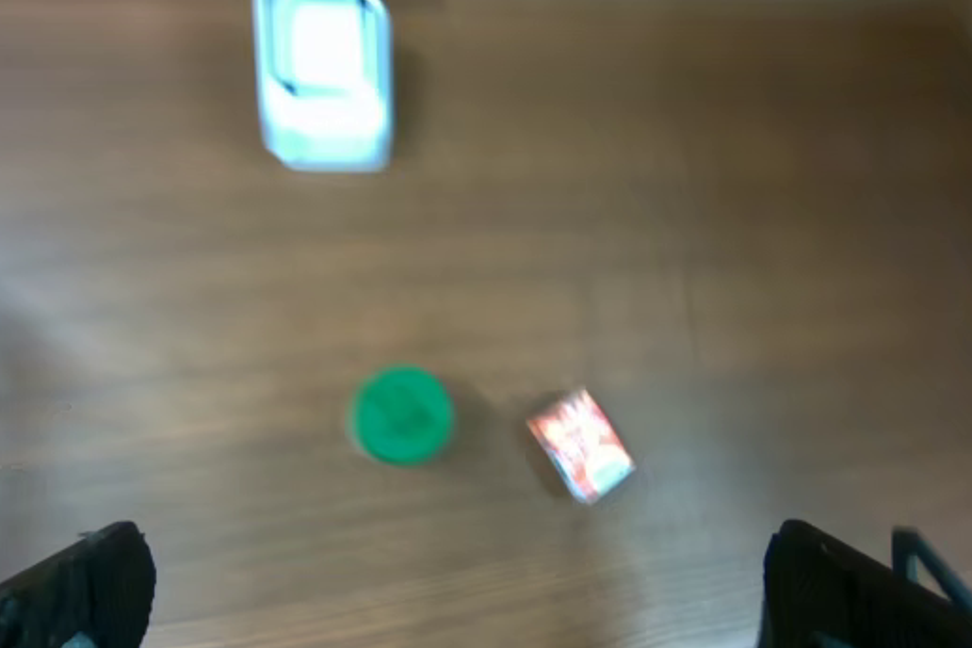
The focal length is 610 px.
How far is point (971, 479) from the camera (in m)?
0.597
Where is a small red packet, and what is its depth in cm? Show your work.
Position in the image: (571, 428)
Edge pixels: (556, 404), (610, 488)
Size in pixels = √((610 − 556)² + (488 − 404)²) = 100 px
Physical size ≈ 8.0 cm
Depth = focal length × physical size ÷ size in pixels = 610 × 8.0 ÷ 100 = 48.8 cm
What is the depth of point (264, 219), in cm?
50.5
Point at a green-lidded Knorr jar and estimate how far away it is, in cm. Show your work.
Position in the image: (400, 415)
Edge pixels: (349, 415), (453, 415)
Size in pixels = 453 − 349 = 104 px
Physical size ≈ 6.9 cm
Depth = focal length × physical size ÷ size in pixels = 610 × 6.9 ÷ 104 = 40.5 cm
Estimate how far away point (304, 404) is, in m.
0.480
